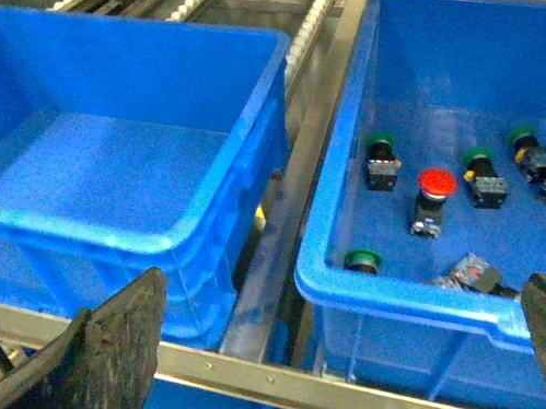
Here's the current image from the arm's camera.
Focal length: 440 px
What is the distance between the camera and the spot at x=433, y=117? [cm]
66 centimetres
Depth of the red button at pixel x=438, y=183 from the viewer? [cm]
47 centimetres
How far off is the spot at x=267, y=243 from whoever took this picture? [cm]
46 centimetres
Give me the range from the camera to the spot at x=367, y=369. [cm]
36 centimetres
